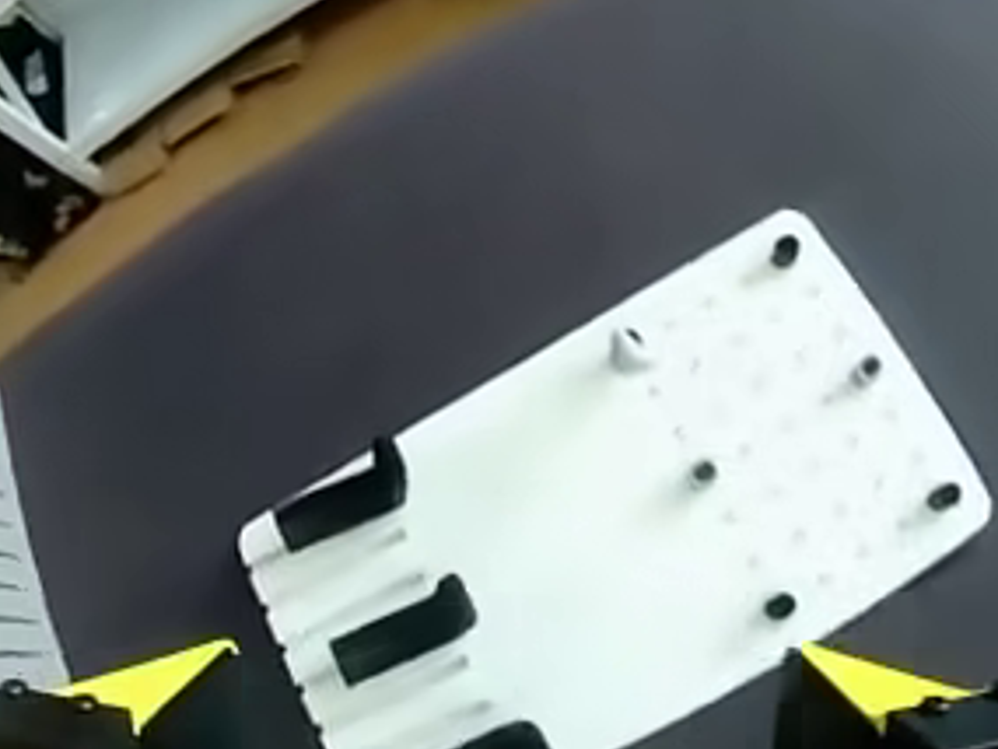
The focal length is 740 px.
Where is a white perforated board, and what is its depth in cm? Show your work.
Pixel: (621, 579)
Edges: (510, 371), (704, 704)
Size in pixels = sqrt((704 - 510)^2 + (704 - 371)^2) = 385 px
True size: about 16.1 cm
Depth = focal length * true size / size in pixels = 740 * 16.1 / 385 = 30.9 cm
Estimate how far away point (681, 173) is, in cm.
33.2
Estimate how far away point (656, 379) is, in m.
0.306
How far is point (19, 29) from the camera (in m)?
1.309
